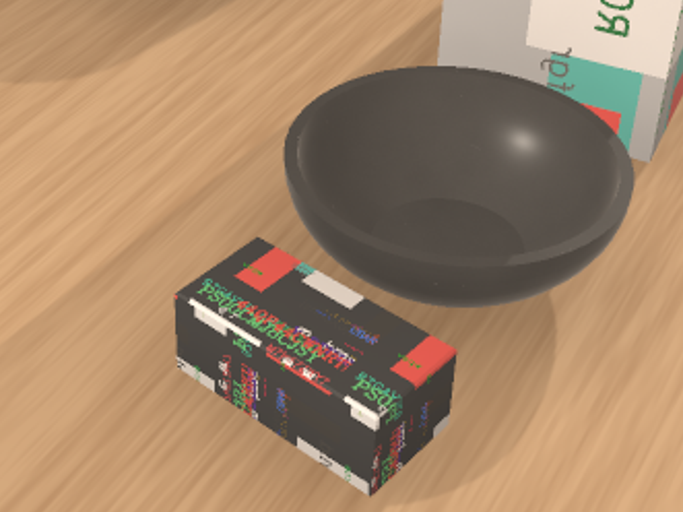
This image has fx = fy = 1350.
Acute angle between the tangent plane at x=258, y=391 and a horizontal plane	90°
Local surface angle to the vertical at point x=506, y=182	50°
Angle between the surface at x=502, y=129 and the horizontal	59°
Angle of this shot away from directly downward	51°
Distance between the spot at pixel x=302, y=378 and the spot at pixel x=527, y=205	5.2 inches
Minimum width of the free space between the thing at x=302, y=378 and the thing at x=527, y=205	0.4 inches
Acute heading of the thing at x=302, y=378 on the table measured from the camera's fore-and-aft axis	53°
